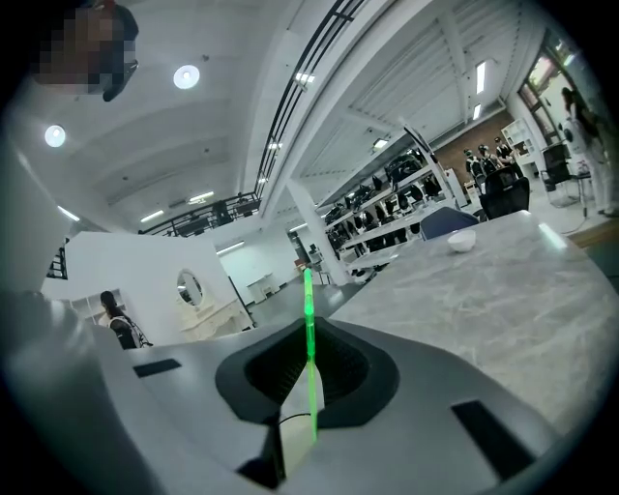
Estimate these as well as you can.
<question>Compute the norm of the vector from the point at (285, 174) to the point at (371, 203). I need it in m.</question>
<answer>1.79</answer>
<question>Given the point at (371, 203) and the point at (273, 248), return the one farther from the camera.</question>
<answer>point at (273, 248)</answer>
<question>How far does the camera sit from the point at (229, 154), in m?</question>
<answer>4.59</answer>
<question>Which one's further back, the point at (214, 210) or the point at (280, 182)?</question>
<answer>point at (214, 210)</answer>
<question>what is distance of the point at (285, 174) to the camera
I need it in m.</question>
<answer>2.66</answer>
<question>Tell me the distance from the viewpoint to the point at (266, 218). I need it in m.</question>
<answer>4.51</answer>
